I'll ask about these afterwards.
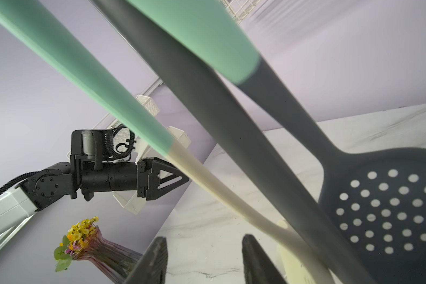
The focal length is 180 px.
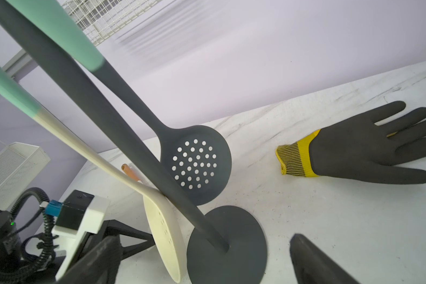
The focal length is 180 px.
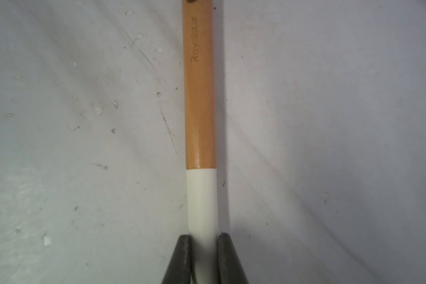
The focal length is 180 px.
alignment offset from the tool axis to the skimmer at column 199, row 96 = left 0.003 metres / up 0.064 metres
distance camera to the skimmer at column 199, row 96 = 0.101 metres
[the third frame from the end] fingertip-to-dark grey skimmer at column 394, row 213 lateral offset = right 0.149 metres
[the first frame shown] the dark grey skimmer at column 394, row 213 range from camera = 0.141 metres
